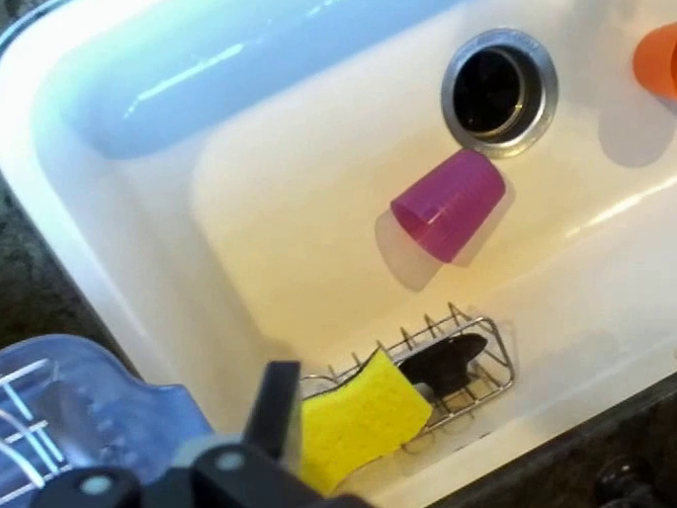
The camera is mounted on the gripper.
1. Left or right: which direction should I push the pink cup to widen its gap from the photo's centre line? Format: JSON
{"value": "right"}
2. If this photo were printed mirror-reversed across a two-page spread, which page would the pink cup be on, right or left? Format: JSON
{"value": "left"}
